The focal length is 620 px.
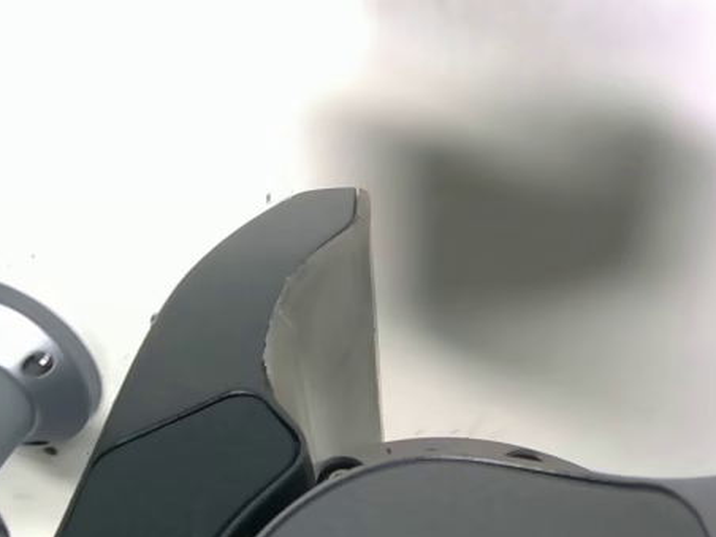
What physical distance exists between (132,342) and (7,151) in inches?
3.97

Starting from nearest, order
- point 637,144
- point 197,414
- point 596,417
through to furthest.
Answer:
point 197,414 < point 637,144 < point 596,417

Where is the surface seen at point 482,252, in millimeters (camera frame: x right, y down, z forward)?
(48, -6, 237)

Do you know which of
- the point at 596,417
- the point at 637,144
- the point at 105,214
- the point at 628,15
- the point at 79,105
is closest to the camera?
the point at 628,15

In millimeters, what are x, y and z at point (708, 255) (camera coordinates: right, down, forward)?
(128, -5, 223)

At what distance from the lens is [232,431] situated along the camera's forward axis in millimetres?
70

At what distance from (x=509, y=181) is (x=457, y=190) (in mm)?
19

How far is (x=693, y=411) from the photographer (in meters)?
0.266

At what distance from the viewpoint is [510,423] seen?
0.286m

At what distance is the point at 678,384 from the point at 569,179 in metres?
0.109

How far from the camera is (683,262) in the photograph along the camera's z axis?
0.743 ft

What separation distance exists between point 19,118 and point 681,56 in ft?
0.768

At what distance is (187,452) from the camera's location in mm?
69

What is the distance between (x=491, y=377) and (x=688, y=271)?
91 mm

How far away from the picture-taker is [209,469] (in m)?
0.067

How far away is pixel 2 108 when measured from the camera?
0.764 ft

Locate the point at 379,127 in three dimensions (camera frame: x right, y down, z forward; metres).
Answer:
(0.008, -0.049, 0.215)

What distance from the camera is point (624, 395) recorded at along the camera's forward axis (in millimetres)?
266

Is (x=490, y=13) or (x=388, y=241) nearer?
(x=490, y=13)

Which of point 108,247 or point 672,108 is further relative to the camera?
point 108,247

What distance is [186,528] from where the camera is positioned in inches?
2.43

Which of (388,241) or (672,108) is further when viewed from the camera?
(388,241)

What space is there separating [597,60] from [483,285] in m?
0.094
